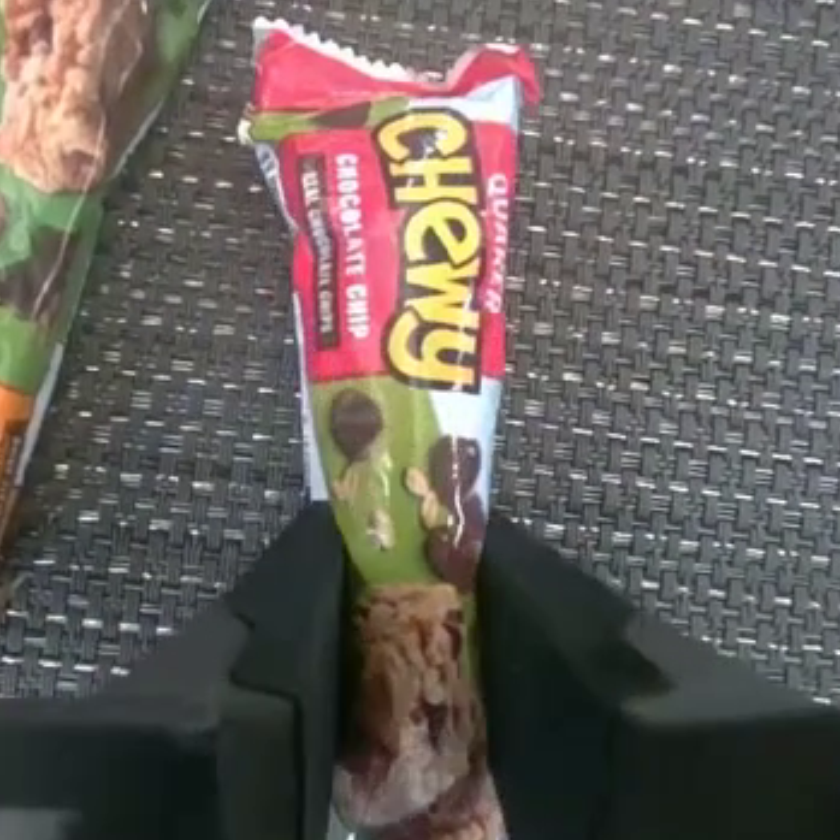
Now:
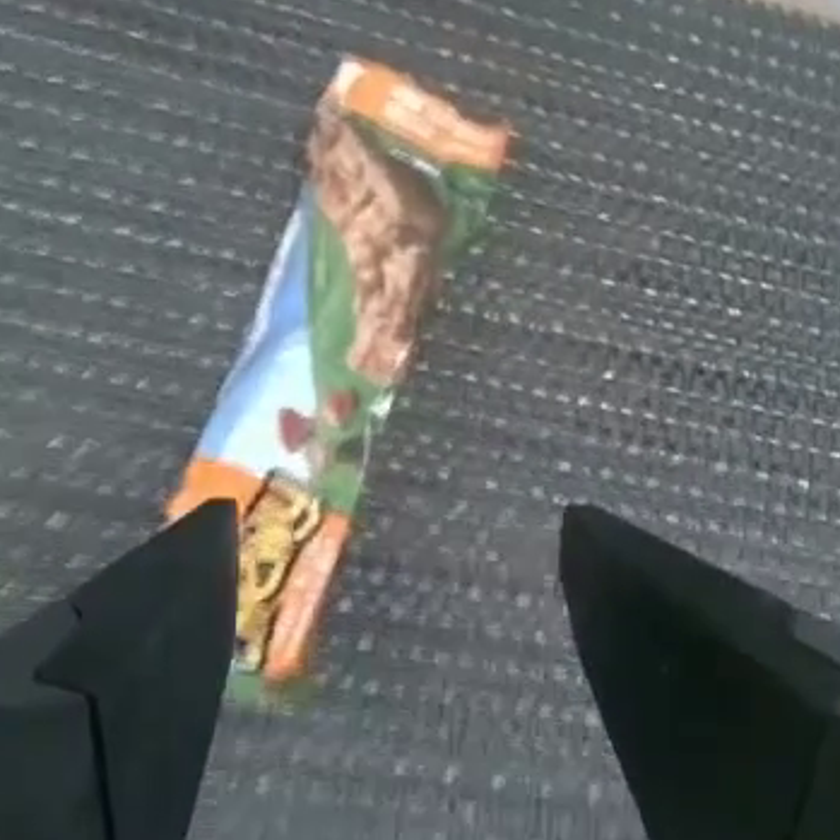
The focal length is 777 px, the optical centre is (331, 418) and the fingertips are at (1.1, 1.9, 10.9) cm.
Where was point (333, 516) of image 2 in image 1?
out of view
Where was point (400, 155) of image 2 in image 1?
out of view
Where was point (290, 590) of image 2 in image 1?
out of view
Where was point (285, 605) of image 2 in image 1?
out of view
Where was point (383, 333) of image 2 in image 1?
[50, 108]
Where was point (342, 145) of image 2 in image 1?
out of view
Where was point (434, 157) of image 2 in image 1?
out of view
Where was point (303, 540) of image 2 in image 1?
out of view
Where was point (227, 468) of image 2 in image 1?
out of view
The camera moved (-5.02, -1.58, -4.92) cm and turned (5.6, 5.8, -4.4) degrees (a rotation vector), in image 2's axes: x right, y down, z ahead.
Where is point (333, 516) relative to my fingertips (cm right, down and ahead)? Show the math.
In image 1: out of view, so can't triangulate
Depth by eye ≈ 13.4 cm
Right of the camera = (x - centre x) * depth / focal length = (333 - 331) * 13.4 / 777 = 0.0 cm
Down from the camera = (y - centre y) * depth / focal length = (516 - 418) * 13.4 / 777 = 1.7 cm
From the fingertips = (right, down, depth) - fingertips = (0.0, 1.7, 13.4) - (1.1, 1.9, 10.9) = (-1.1, -0.2, 2.5) cm
If I closed now, would that point be between the fingertips? no
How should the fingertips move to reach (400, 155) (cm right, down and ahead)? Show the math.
In image 1: out of view, so can't triangulate
Depth by eye ≈ 15.3 cm
Right of the camera = (x - centre x) * depth / focal length = (400 - 331) * 15.3 / 777 = 1.4 cm
Down from the camera = (y - centre y) * depth / focal length = (155 - 418) * 15.3 / 777 = -5.2 cm
From the fingertips = (right, down, depth) - fingertips = (1.4, -5.2, 15.3) - (1.1, 1.9, 10.9) = (0.3, -7.1, 4.4) cm
If I closed now, would that point be between the fingertips? no
